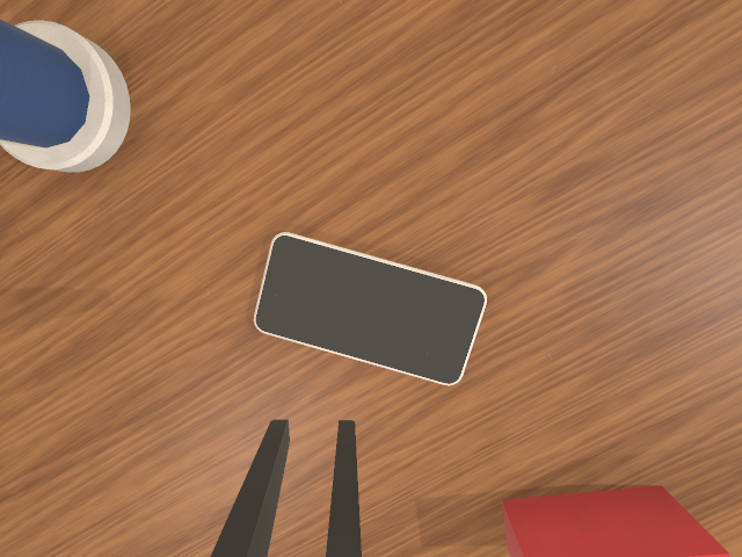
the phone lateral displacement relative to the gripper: right 19 mm
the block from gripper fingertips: 241 mm
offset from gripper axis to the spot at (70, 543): left 221 mm / down 224 mm
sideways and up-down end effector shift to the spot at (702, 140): right 230 mm / up 79 mm
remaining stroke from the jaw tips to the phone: 144 mm
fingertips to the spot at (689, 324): 272 mm
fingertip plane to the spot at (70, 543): 122 mm
